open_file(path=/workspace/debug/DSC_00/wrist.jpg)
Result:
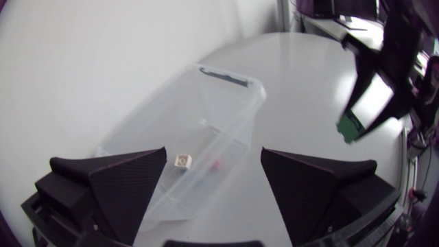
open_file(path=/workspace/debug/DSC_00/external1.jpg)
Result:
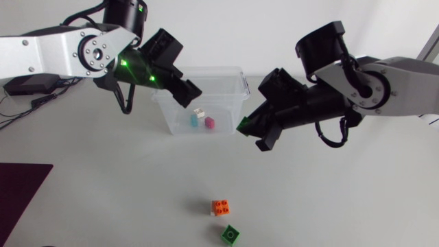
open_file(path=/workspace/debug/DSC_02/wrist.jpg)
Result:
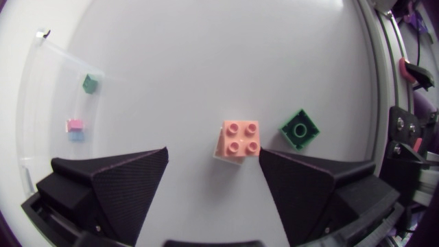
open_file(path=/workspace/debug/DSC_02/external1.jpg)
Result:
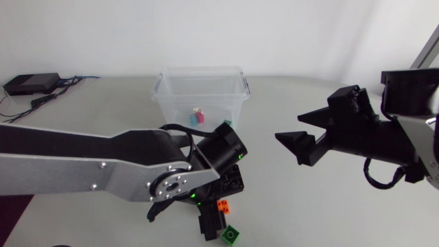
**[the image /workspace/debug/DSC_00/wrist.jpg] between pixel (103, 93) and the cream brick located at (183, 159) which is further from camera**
Pixel (103, 93).

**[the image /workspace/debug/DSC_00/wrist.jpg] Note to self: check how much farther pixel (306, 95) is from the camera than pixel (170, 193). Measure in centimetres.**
26.9 cm.

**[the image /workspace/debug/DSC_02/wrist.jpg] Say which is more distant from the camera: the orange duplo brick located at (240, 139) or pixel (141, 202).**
The orange duplo brick located at (240, 139).

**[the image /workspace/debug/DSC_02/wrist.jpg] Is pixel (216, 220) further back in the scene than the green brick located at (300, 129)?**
Yes.

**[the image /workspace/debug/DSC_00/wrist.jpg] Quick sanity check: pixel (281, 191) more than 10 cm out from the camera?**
No.

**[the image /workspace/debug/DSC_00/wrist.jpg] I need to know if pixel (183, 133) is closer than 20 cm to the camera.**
No.

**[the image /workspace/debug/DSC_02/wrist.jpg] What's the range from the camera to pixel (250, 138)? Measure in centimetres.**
13.0 cm.

